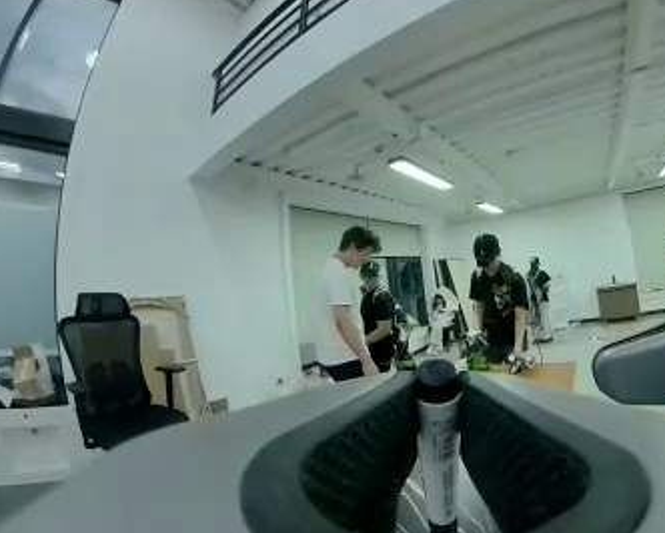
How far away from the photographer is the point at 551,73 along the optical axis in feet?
5.400

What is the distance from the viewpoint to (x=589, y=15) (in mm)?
1022

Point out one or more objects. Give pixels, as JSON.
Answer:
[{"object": "pen", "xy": [435, 447]}, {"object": "office chair", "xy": [111, 369]}]

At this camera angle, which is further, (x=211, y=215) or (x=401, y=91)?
(x=211, y=215)

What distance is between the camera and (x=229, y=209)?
3542mm

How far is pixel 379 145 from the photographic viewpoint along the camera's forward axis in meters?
3.152

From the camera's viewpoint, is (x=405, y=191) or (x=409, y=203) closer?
(x=405, y=191)

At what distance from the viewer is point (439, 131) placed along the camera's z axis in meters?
2.792

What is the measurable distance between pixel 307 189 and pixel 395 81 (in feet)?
7.963

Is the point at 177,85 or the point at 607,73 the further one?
the point at 177,85

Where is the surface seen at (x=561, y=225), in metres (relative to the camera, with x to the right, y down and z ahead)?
(4.472, -0.756, 4.773)

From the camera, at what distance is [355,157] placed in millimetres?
3507

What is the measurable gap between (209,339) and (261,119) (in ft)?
7.366

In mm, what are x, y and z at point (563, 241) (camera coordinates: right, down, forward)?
(4490, -417, 4761)

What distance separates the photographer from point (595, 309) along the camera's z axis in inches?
172.41

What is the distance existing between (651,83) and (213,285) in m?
4.838

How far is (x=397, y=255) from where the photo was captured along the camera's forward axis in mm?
5948

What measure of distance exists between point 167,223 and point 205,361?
1406 millimetres
